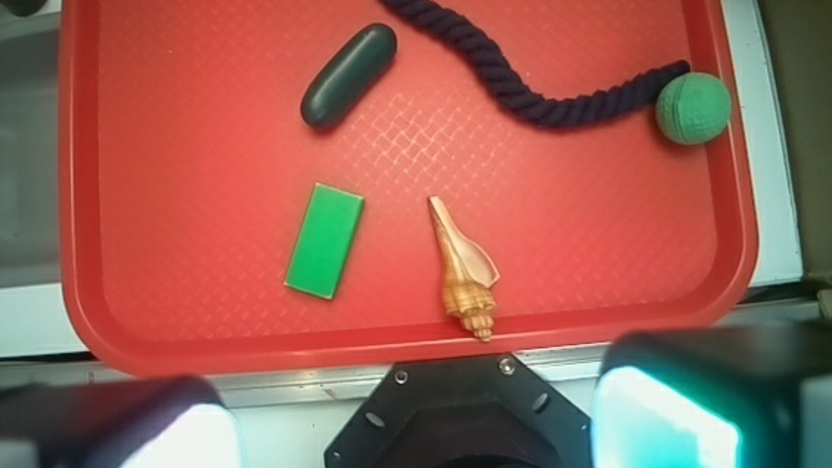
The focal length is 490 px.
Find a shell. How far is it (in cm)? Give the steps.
Location: (462, 272)
Opposite edges: (442, 271), (493, 264)
Apparent size = √((493 - 442)² + (271 - 264)²) = 51 px
Actual size ≈ 2.8 cm
Depth = focal length · actual size / apparent size = 490 · 2.8 / 51 = 26.9 cm
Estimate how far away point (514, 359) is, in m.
0.26
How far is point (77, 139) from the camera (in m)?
0.26
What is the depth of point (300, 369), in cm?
26.9
